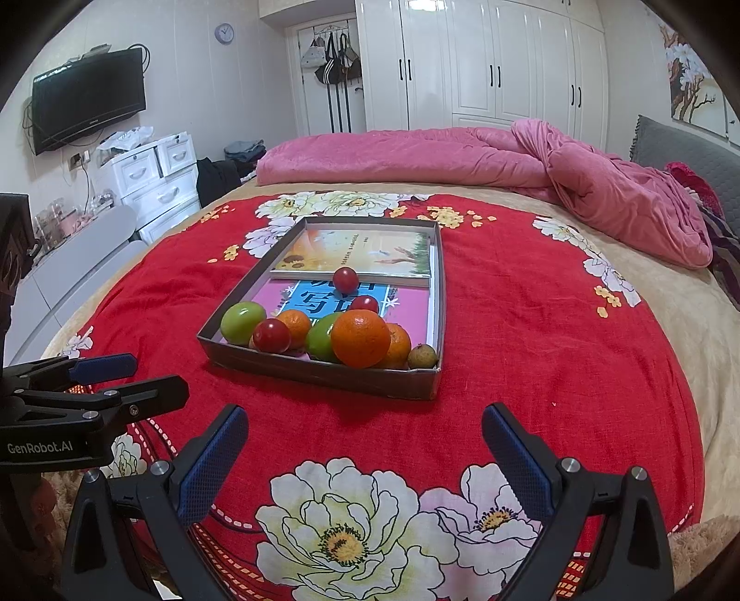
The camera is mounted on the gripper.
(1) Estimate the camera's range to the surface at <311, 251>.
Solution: 39.5 centimetres
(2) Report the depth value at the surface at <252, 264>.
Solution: 38.6 centimetres
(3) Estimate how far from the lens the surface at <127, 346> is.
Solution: 26.6 centimetres
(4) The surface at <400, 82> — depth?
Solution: 185.4 centimetres
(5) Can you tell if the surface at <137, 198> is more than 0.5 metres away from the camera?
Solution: yes
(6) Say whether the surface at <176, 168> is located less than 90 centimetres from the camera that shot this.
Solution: no
